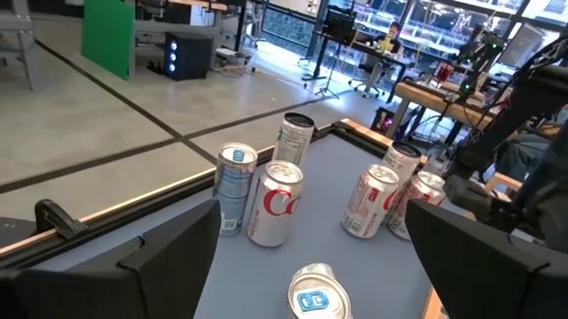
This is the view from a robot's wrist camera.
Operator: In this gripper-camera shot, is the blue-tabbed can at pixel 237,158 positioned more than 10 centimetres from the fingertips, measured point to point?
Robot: yes
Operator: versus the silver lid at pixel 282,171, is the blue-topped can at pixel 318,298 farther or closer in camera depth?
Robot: closer
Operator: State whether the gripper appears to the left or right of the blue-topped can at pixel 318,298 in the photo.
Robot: left
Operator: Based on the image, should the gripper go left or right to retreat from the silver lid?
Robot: right
